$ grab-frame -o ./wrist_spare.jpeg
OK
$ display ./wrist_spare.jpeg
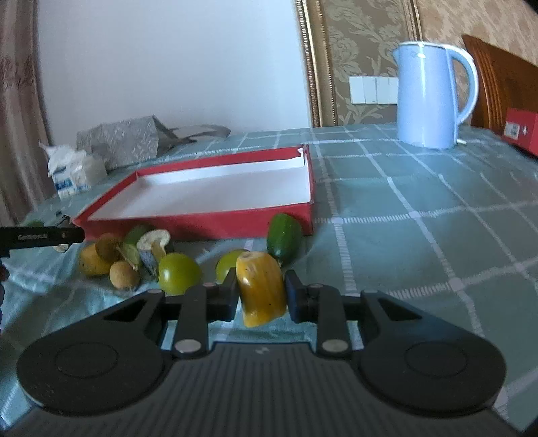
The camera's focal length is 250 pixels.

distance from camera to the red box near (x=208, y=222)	250 mm.
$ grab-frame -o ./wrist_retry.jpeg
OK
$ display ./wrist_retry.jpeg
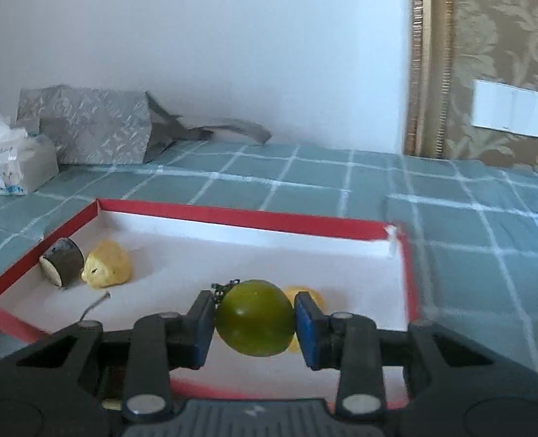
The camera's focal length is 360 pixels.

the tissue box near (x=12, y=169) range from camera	448 mm.
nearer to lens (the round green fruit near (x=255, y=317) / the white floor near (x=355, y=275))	The round green fruit.
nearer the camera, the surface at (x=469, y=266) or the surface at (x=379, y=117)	The surface at (x=469, y=266).
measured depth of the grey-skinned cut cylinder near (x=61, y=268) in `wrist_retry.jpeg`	281 mm.
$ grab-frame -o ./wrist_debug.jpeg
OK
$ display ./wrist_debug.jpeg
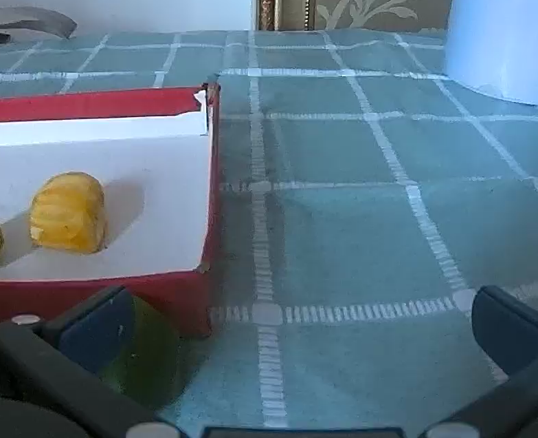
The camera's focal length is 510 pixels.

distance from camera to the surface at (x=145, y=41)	576 mm.
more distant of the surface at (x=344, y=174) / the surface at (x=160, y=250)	The surface at (x=344, y=174).
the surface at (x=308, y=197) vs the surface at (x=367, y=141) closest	The surface at (x=308, y=197).
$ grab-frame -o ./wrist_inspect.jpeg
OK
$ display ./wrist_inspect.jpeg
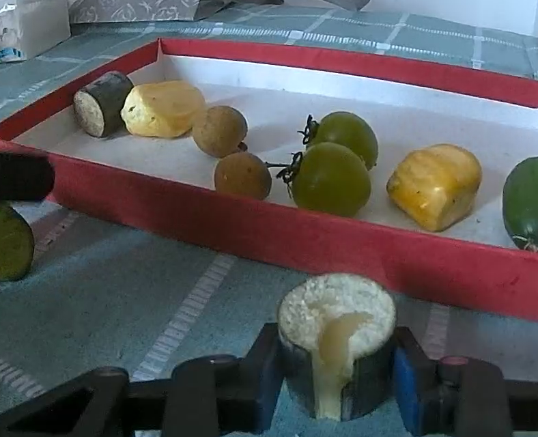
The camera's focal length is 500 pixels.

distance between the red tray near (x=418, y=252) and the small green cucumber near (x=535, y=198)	68 mm.
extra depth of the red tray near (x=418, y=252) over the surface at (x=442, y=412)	86 mm.
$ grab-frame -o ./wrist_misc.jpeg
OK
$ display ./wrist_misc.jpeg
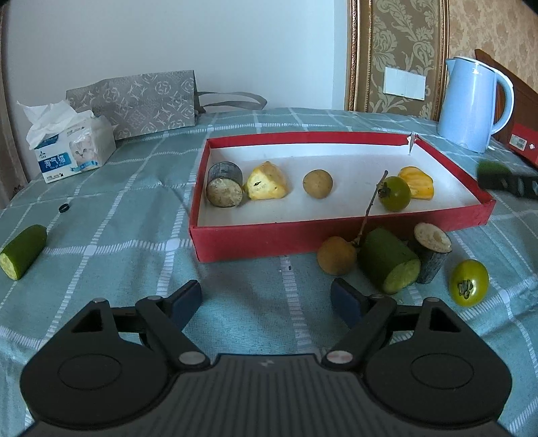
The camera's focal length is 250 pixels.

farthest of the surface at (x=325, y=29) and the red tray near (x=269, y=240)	The surface at (x=325, y=29).
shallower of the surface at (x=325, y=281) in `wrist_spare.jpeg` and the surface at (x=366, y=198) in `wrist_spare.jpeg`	The surface at (x=325, y=281) in `wrist_spare.jpeg`.
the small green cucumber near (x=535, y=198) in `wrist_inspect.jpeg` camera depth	197 mm.
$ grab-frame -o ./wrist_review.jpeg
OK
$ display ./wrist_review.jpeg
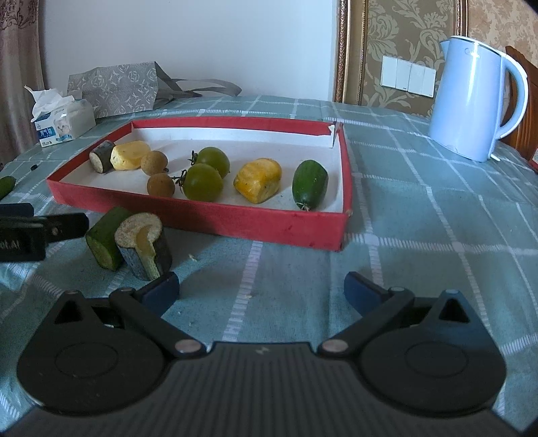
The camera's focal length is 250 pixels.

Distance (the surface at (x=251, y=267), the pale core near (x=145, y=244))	72 mm.
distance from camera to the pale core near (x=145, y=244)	144 mm.
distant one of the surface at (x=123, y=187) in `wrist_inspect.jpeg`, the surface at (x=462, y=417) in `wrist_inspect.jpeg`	The surface at (x=123, y=187) in `wrist_inspect.jpeg`.
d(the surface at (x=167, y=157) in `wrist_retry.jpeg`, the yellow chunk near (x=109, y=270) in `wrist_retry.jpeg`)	333 mm.
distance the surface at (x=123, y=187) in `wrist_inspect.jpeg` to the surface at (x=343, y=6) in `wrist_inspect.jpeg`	502 mm.
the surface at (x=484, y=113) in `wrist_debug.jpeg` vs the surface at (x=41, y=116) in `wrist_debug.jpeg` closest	The surface at (x=41, y=116) in `wrist_debug.jpeg`.
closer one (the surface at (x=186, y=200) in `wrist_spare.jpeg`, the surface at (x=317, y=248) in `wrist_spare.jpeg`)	The surface at (x=317, y=248) in `wrist_spare.jpeg`.
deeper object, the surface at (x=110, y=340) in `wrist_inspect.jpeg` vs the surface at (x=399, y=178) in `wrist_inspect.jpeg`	The surface at (x=399, y=178) in `wrist_inspect.jpeg`.
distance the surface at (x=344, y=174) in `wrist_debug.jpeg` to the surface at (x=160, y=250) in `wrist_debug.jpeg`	132 mm.
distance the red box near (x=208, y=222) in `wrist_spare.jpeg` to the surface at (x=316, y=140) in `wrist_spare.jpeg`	385 mm.
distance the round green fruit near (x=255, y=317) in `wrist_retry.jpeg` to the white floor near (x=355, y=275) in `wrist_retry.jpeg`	198 mm.
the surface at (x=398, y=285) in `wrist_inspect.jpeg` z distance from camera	188 mm.
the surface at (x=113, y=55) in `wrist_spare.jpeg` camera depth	739 mm.
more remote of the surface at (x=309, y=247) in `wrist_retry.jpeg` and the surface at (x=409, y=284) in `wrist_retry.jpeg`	The surface at (x=309, y=247) in `wrist_retry.jpeg`.
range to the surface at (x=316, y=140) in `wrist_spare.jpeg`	543 mm.
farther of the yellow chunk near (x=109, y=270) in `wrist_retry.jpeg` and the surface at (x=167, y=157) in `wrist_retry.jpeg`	The surface at (x=167, y=157) in `wrist_retry.jpeg`.
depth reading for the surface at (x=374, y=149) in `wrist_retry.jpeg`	772 mm.
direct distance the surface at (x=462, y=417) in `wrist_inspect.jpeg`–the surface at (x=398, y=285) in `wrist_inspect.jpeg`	119 mm.
